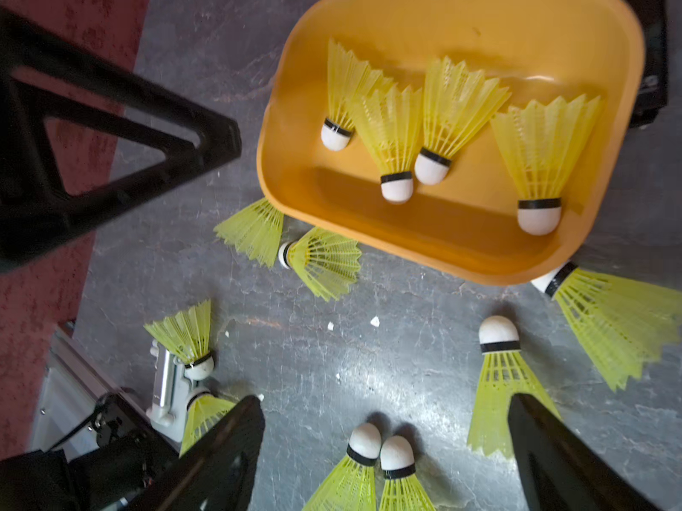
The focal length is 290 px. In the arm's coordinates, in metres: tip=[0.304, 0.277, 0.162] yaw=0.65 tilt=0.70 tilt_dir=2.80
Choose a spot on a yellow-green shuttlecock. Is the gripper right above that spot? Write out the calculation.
Yellow-green shuttlecock: at (323, 258)
Spot straight below the gripper: (463, 337)
Error right in the image ≈ -0.133 m
Error up in the image ≈ 0.062 m
Image right, in the arm's axes = (cos(yaw), sin(yaw)) = (cos(0.65), sin(0.65)) = (0.796, 0.605)
Image up, in the arm's axes = (-sin(yaw), cos(yaw)) = (-0.605, 0.796)
Move = error right · image right + error up · image up = -0.133 · (0.796, 0.605) + 0.062 · (-0.605, 0.796) = (-0.143, -0.031) m
Goal = tip + move = (0.304, 0.277) + (-0.143, -0.031) = (0.161, 0.246) m
Distance to move = √((-0.143)² + (-0.031)²) = 0.146 m
Lined up (within 0.02 m)? 0.146 ≥ 0.02, so no
